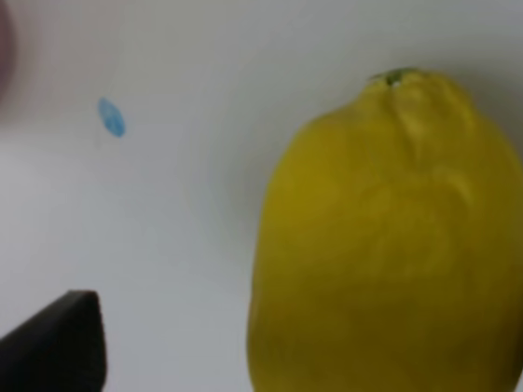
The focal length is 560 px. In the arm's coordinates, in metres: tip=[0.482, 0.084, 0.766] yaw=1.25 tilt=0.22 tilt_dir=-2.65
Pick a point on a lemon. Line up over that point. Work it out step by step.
Lemon: at (395, 252)
Spot straight below the gripper: (320, 316)
Gap right in the image ≈ 0.015 m
Gap up in the image ≈ 0.019 m
Image right, in the arm's axes = (cos(yaw), sin(yaw)) = (cos(1.25), sin(1.25)) = (0.315, 0.949)
Image up, in the arm's axes = (-sin(yaw), cos(yaw)) = (-0.949, 0.315)
Move = gap right * image right + gap up * image up = 0.015 * (0.315, 0.949) + 0.019 * (-0.949, 0.315) = (-0.013, 0.020) m
New position = tip + move = (0.482, 0.084) + (-0.013, 0.020) = (0.469, 0.104) m
Distance to move = sqrt((-0.013)^2 + 0.020^2) = 0.024 m
Lined up before moving (within 0.02 m)? 0.024 >= 0.02, so no
